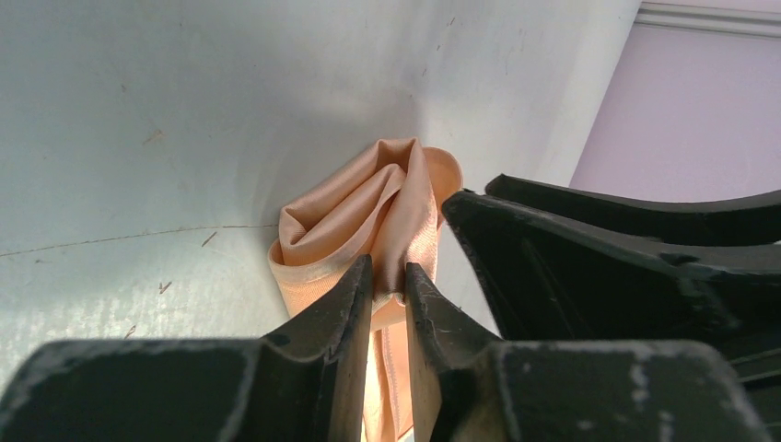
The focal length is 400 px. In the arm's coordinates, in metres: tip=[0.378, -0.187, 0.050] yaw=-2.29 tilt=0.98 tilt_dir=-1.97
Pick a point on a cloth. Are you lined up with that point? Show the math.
Cloth: at (369, 212)
Going straight down, the gripper lands at: (388, 269)
Error right in the image ≈ 0.011 m (measured in the arm's xy plane; from this camera angle, the point appears left of the landing spot)
Error up in the image ≈ 0.013 m
Image right, in the arm's axes = (cos(yaw), sin(yaw)) = (cos(-2.29), sin(-2.29)) = (-0.659, -0.752)
Image up, in the arm's axes = (-sin(yaw), cos(yaw)) = (0.752, -0.659)
Move = error right · image right + error up · image up = 0.011 · (-0.659, -0.752) + 0.013 · (0.752, -0.659) = (0.003, -0.017) m
Target = tip + move = (0.378, -0.187) + (0.003, -0.017) = (0.381, -0.204) m
Distance to move = √(0.003² + (-0.017)²) = 0.017 m
Lined up (within 0.02 m)? 0.017 < 0.02, so yes
